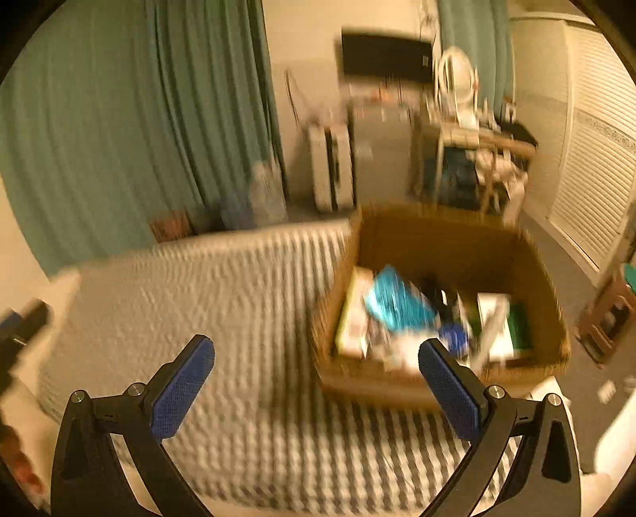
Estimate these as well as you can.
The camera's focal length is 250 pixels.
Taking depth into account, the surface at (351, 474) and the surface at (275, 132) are 2.07 m apart.
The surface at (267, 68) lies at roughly 1.38 m from the camera.
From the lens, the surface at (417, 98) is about 1.52 m away.
